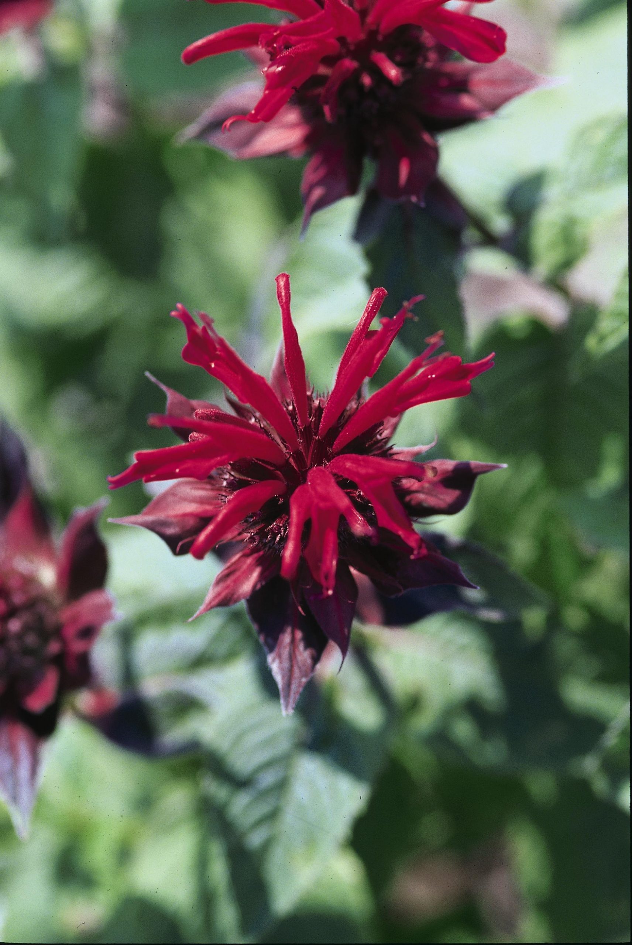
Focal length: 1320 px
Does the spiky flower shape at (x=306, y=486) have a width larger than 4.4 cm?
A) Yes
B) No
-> A
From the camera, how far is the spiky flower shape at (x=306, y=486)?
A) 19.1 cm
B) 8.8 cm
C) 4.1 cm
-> A
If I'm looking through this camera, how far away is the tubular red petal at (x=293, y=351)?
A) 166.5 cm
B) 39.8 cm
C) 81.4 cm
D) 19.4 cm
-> D
